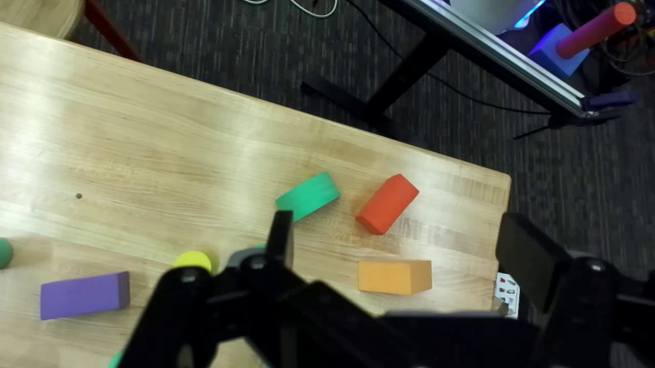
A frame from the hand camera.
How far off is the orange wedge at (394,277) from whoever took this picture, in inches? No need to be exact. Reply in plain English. The distance from the camera to the orange wedge at (394,277) is 18 inches.
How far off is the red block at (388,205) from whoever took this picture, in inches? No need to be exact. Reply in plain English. The distance from the camera to the red block at (388,205) is 18 inches.
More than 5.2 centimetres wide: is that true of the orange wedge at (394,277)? no
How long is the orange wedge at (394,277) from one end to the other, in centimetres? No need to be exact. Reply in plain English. Taking its longest dimension, the orange wedge at (394,277) measures about 10 centimetres.
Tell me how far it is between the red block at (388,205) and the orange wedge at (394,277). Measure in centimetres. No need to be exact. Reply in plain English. A straight line from the red block at (388,205) to the orange wedge at (394,277) would be 9 centimetres long.
